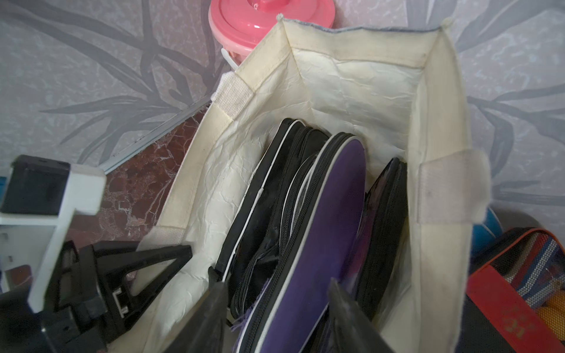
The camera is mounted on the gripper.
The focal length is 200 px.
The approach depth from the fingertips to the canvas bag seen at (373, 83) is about 6 in.
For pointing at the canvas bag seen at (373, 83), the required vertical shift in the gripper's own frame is up.
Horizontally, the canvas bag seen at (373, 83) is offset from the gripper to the right.
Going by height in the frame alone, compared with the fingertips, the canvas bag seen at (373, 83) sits higher.
